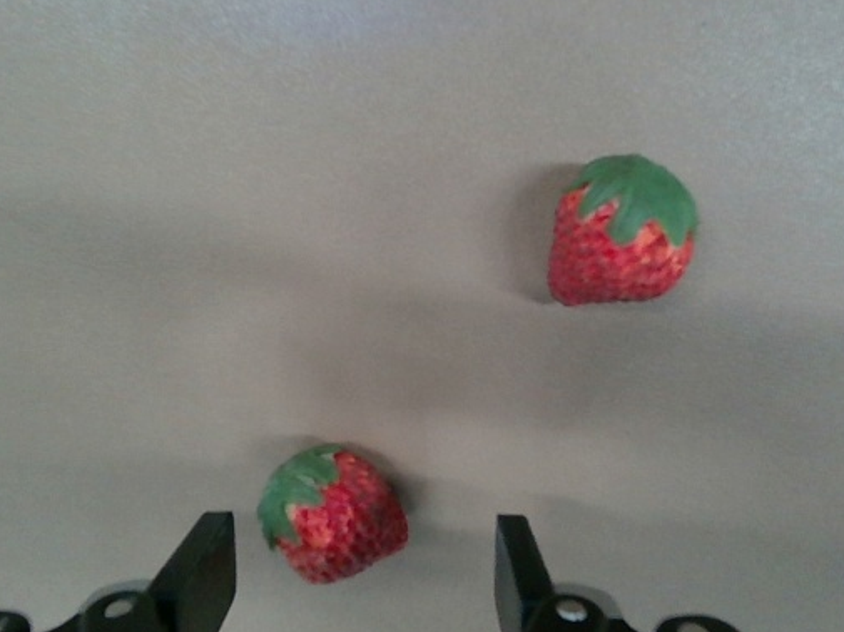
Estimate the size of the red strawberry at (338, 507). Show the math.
Physical span ≈ 3.3 cm
Opposite edges: (269, 545), (384, 482)
Span in the image = √((384 - 269)² + (545 - 482)²) = 131 px
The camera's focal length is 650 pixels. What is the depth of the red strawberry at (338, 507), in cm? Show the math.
Depth = focal length · physical span / span in the image = 650 · 3.3 / 131 = 16.4 cm
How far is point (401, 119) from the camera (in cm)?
15.2
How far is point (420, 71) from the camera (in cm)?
15.0
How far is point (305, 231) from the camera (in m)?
0.159
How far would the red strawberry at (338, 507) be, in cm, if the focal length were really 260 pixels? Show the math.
Depth = focal length · physical span / span in the image = 260 · 3.3 / 131 = 6.5 cm
